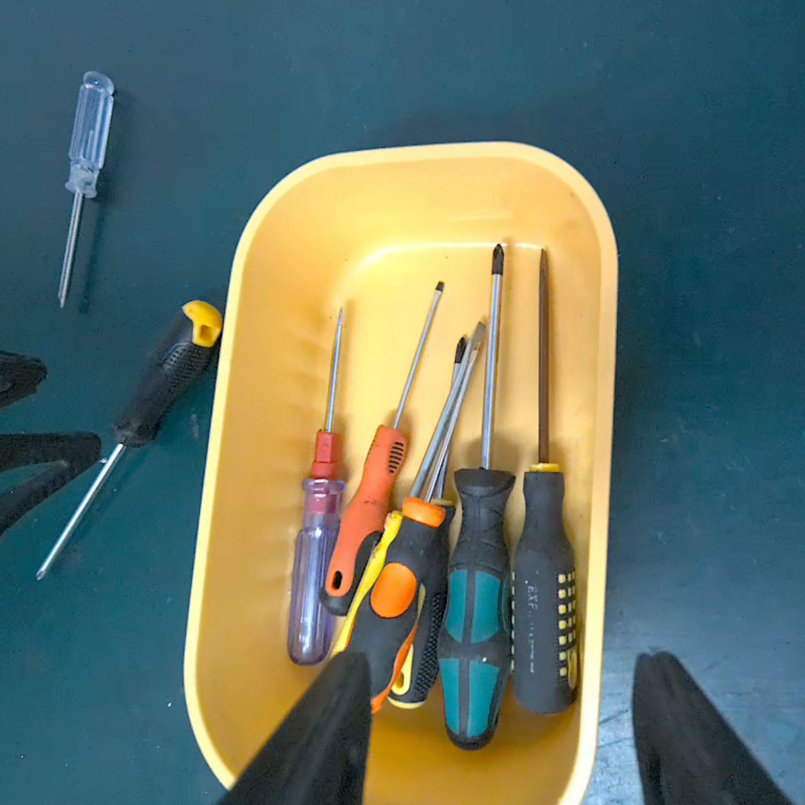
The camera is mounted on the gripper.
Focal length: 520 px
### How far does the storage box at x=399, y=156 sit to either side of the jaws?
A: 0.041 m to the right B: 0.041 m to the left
B

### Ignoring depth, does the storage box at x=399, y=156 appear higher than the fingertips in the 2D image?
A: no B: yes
B

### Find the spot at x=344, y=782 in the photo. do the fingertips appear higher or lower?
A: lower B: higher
B

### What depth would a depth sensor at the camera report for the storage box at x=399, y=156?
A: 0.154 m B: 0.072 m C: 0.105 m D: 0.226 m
D

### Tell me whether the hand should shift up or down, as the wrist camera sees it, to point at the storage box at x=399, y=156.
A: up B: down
A

